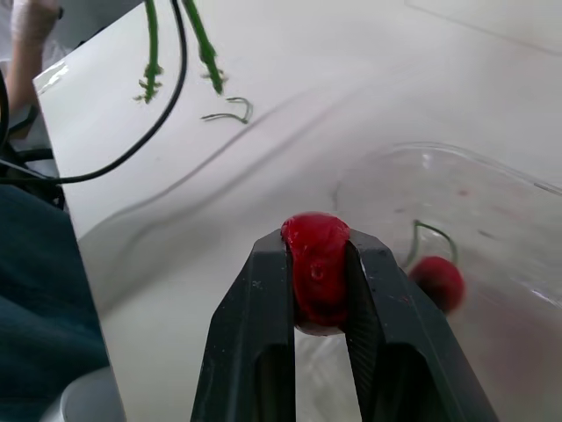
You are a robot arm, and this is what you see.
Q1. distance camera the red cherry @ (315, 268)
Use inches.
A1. 3.1 inches

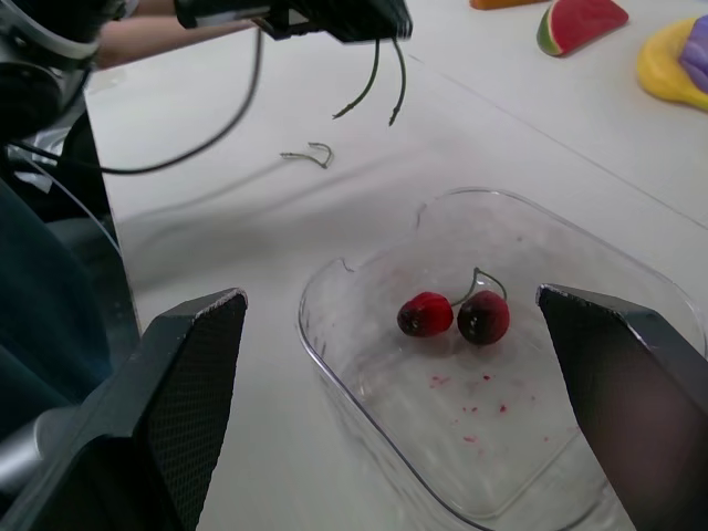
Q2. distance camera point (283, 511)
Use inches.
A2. 8.5 inches

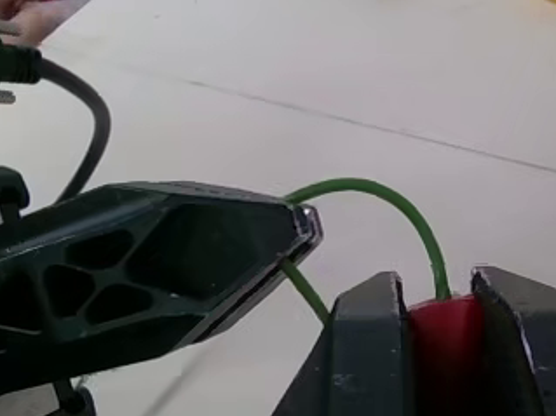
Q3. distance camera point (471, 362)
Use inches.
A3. 3.3 inches

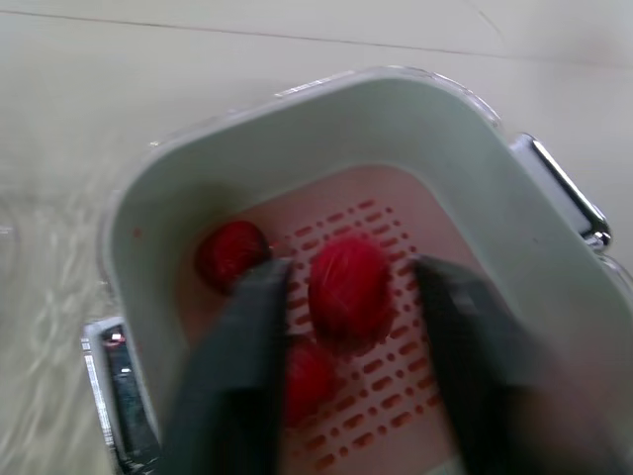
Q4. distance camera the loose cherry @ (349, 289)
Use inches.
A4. 3.5 inches

